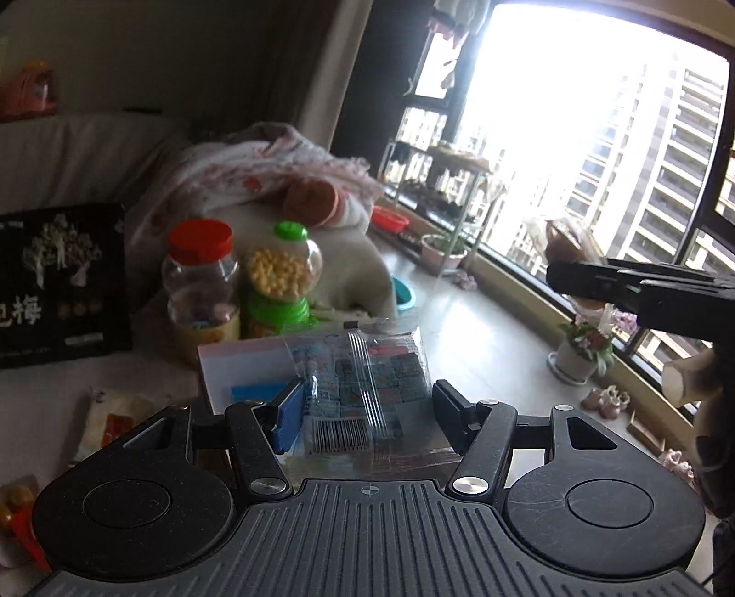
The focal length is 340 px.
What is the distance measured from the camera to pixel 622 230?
6.498 feet

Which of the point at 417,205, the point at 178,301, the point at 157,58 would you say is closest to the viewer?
the point at 178,301

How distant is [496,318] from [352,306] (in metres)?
1.75

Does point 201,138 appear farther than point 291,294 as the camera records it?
Yes

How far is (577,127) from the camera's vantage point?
6.341 ft

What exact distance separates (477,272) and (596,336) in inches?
41.24

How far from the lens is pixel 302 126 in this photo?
69.4cm

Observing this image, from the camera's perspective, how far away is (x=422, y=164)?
8.469 ft

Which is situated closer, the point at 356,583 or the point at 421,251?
the point at 356,583

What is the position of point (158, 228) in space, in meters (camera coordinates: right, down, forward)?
(-0.281, -0.100, 0.392)

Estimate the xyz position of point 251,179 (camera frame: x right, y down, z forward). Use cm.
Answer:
(-15.7, -16.6, 42.0)

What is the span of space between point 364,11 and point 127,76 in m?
0.71

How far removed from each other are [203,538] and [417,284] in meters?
2.13

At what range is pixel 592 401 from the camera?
1431mm

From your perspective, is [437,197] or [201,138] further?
[437,197]

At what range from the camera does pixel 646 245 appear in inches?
73.46

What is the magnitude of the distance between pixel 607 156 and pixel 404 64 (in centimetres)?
188.5

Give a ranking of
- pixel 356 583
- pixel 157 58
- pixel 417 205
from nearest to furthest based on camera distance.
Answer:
pixel 356 583 < pixel 157 58 < pixel 417 205

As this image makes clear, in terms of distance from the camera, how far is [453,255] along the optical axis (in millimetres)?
2288

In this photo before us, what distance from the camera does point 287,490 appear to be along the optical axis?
60 mm

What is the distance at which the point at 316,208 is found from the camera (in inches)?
16.62

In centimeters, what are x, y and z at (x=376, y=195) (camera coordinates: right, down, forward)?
(1.4, -19.2, 58.8)

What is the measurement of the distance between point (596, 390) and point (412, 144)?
2089 millimetres
